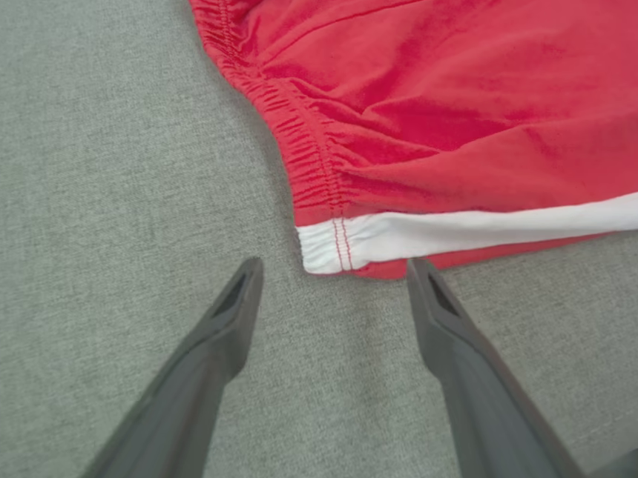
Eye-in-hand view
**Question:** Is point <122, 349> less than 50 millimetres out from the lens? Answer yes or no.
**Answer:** no

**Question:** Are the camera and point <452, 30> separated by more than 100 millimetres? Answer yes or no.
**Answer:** yes

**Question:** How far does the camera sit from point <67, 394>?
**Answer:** It's roughly 121 millimetres from the lens.

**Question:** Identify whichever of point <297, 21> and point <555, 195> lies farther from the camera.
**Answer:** I'd go with point <297, 21>.

